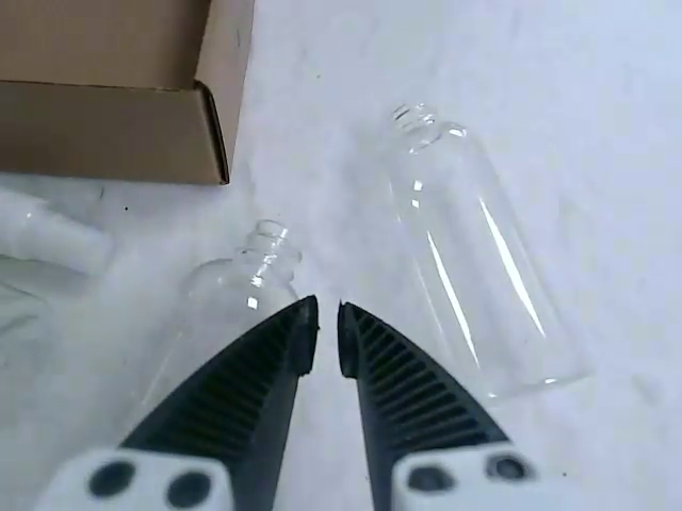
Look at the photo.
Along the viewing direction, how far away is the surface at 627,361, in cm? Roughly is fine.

About 18 cm.

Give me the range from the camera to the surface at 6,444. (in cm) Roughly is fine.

Roughly 14 cm.

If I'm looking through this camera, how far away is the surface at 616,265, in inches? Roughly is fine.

Depth: 8 in.

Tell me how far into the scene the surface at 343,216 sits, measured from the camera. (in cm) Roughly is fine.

19 cm, roughly.

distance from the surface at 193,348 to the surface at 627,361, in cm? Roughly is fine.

Roughly 16 cm.

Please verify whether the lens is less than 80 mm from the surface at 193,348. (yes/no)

no

